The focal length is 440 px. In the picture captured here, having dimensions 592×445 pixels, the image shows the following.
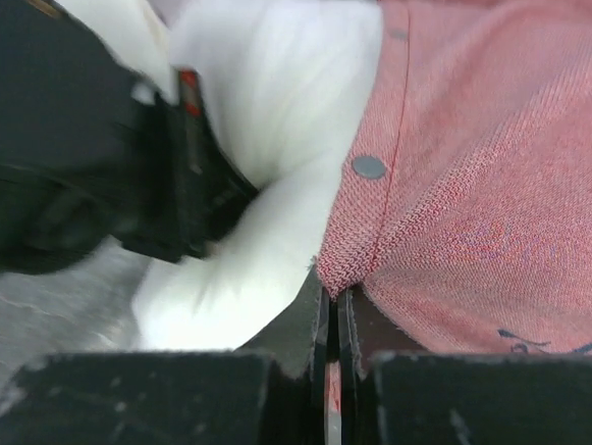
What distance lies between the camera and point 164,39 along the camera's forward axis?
21.9cm

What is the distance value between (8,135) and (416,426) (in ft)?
0.383

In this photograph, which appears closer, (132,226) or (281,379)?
(281,379)

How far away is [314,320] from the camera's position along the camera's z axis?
0.309 ft

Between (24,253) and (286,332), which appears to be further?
(24,253)

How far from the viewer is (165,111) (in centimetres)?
21.5

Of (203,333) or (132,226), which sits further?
(203,333)

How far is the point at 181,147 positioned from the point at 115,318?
28.2 centimetres

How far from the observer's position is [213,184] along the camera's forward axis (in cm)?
26.9

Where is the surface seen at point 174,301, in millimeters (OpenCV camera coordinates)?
(-75, 50, 286)

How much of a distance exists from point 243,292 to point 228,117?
4.29 inches

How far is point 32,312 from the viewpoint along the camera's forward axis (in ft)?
1.439

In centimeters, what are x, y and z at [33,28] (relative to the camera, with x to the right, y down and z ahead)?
(-7.0, -5.2, 12.5)

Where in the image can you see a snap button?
[369,166]

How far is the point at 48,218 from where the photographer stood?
0.469ft

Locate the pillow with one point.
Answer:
(286, 89)

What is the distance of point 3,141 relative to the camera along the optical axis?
110 millimetres

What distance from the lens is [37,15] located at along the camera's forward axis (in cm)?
12.7
